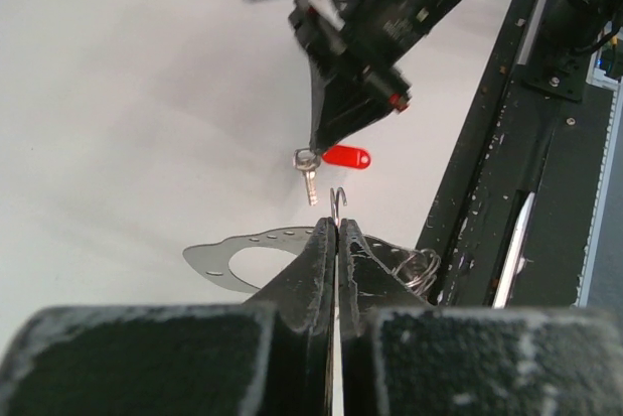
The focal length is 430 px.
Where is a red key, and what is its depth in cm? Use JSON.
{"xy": [344, 156], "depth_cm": 40.8}
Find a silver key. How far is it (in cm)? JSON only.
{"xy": [306, 159], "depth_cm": 40.0}
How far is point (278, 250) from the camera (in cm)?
41.7
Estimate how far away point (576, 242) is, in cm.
42.5
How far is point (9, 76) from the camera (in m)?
0.505
